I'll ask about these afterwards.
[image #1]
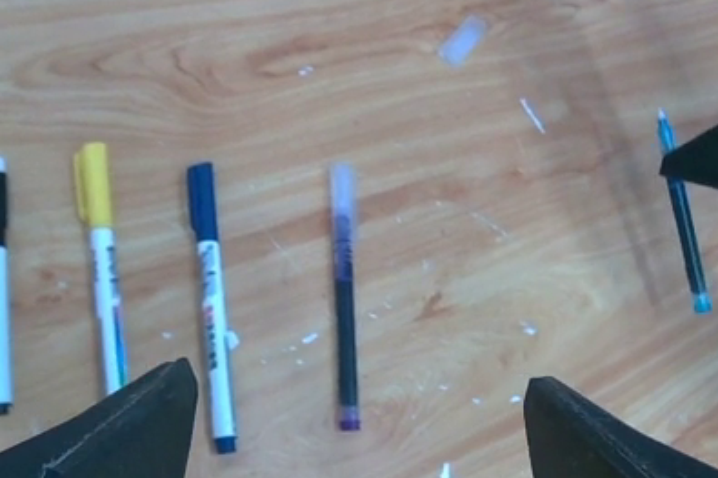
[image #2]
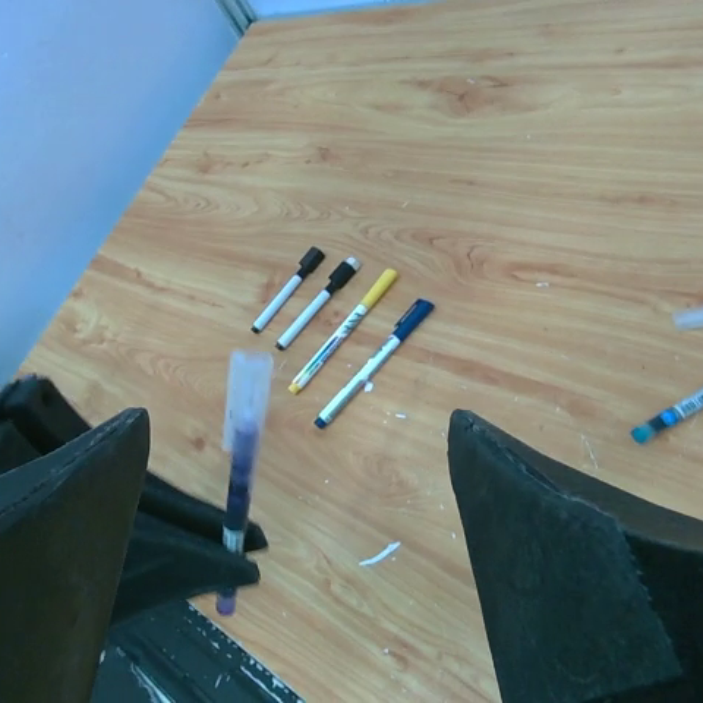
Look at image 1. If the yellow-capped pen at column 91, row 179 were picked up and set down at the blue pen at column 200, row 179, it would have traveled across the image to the right.
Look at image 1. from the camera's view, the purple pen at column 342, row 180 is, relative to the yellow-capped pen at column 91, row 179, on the right.
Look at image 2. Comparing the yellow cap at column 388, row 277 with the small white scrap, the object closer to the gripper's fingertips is the small white scrap.
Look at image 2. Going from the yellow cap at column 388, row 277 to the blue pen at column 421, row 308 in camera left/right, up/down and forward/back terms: 22 mm right, 30 mm down and 33 mm back.
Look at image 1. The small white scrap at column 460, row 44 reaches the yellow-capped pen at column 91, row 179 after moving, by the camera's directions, 185 mm left, 104 mm down and 122 mm back.
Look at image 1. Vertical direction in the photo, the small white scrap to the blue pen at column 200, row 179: down.
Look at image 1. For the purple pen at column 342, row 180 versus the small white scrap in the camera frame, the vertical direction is down.
